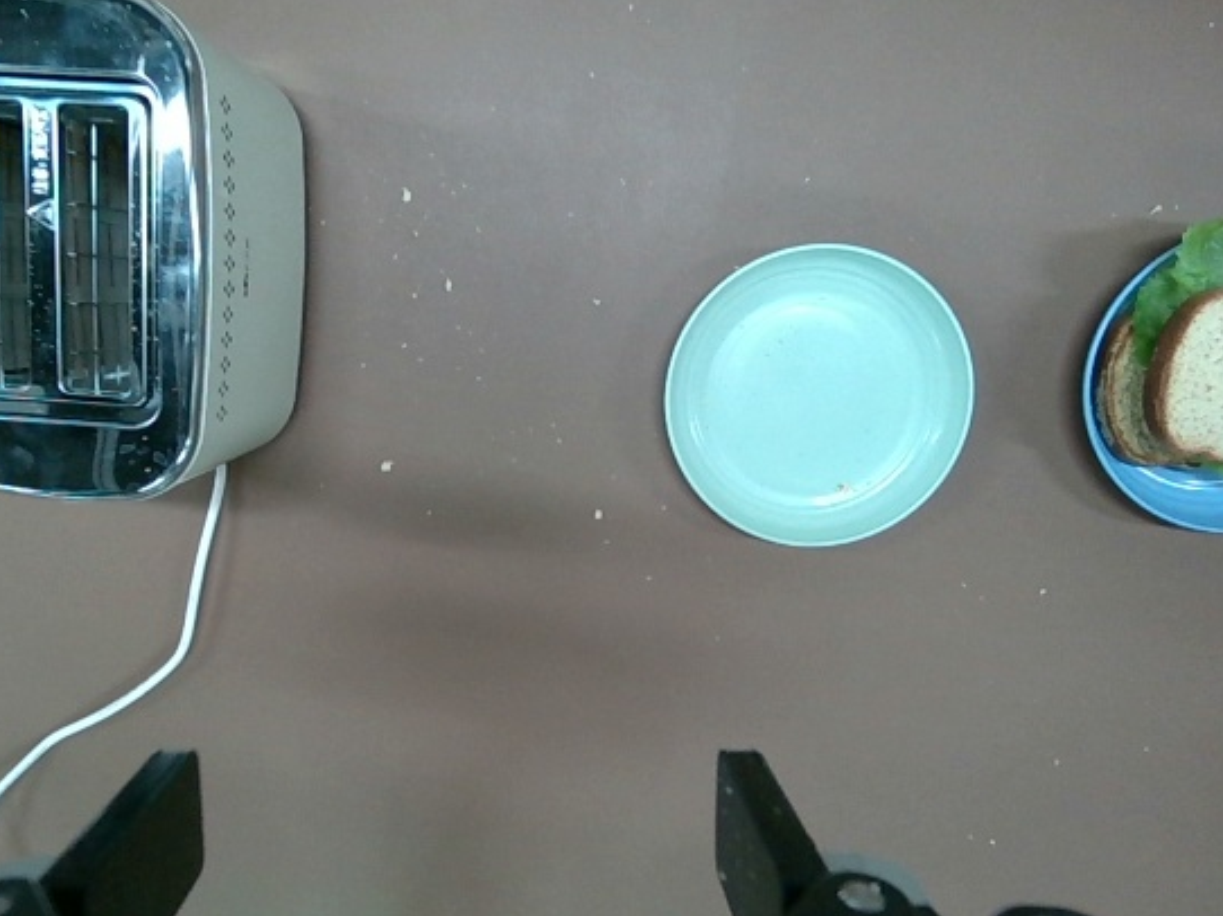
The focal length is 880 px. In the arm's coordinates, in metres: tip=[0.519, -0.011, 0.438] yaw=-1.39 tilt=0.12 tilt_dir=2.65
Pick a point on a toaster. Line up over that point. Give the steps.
Toaster: pixel (100, 174)
Where the gripper would land: (551, 410)
Gap right in the image ~ -0.220 m
Gap up in the image ~ 0.146 m
Image right, in the arm's axes = (cos(yaw), sin(yaw)) = (cos(-1.39), sin(-1.39)) = (0.180, -0.984)
Image up, in the arm's axes = (-sin(yaw), cos(yaw)) = (0.984, 0.180)
Move = gap right * image right + gap up * image up = -0.220 * (0.180, -0.984) + 0.146 * (0.984, 0.180) = (0.104, 0.243) m
Target = tip + move = (0.519, -0.011) + (0.104, 0.243) = (0.623, 0.232) m
Distance to move = sqrt(0.104**2 + 0.243**2) = 0.264 m
Lined up before the move (within 0.02 m)? 0.264 >= 0.02, so no
